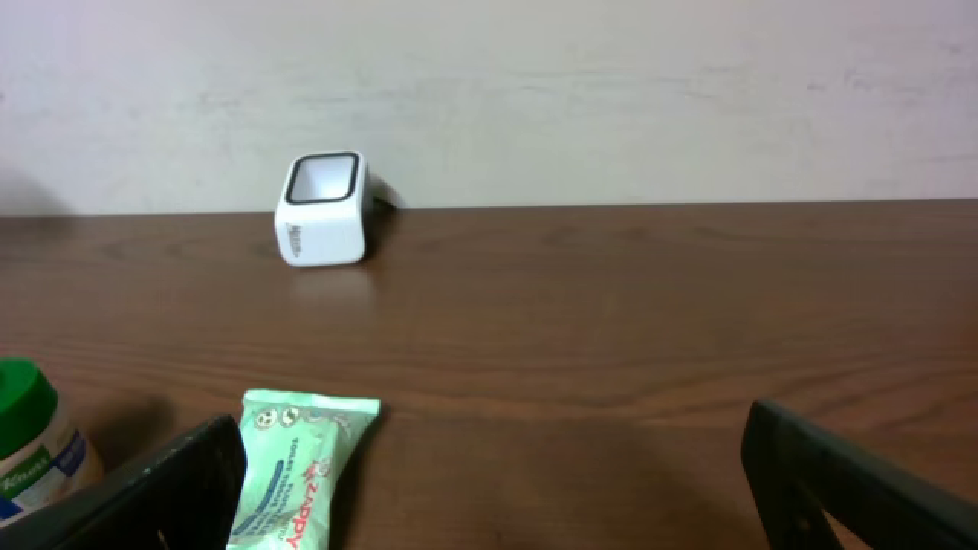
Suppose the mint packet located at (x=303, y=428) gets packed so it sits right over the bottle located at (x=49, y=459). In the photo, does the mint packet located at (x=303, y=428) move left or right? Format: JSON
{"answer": "left"}
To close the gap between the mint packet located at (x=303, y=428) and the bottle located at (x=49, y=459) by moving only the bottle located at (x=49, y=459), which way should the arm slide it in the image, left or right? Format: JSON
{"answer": "right"}
